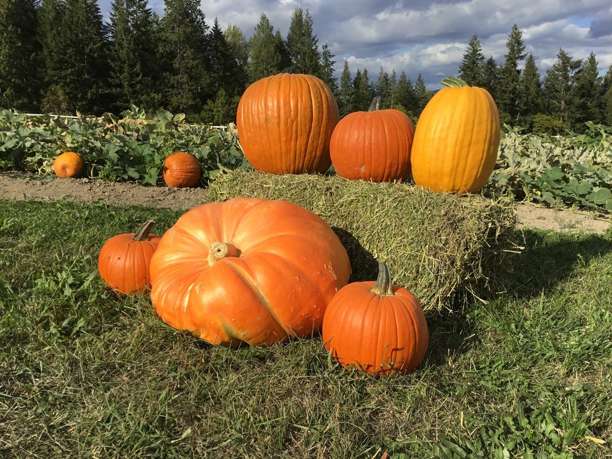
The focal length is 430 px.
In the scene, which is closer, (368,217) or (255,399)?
(255,399)

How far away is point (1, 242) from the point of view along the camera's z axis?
12.6 ft

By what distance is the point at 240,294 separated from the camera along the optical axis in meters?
2.42

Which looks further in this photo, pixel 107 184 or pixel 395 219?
pixel 107 184

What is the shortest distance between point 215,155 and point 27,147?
3.61 metres

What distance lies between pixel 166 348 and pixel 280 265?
0.83 metres

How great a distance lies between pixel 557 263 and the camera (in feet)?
13.8

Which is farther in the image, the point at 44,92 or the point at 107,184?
the point at 44,92

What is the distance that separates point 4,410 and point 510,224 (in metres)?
3.19

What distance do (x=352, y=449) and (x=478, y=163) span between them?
214 centimetres

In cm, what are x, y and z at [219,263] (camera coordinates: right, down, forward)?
(-51, 20, 255)

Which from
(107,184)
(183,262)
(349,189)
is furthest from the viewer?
(107,184)

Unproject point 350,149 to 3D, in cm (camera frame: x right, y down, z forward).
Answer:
(35, -63, 341)

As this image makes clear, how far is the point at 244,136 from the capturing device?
3.96 meters

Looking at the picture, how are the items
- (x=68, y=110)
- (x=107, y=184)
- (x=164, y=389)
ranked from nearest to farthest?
(x=164, y=389)
(x=107, y=184)
(x=68, y=110)

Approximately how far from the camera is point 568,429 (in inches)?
76.9

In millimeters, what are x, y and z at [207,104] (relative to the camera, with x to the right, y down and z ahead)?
(-8711, -11109, 38562)

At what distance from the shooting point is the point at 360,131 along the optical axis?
3.35 m

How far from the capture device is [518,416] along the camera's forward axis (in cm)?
203

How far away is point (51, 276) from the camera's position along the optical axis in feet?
10.1

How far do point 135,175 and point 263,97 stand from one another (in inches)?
175

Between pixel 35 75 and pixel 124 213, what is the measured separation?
4344cm

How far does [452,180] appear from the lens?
10.4 feet
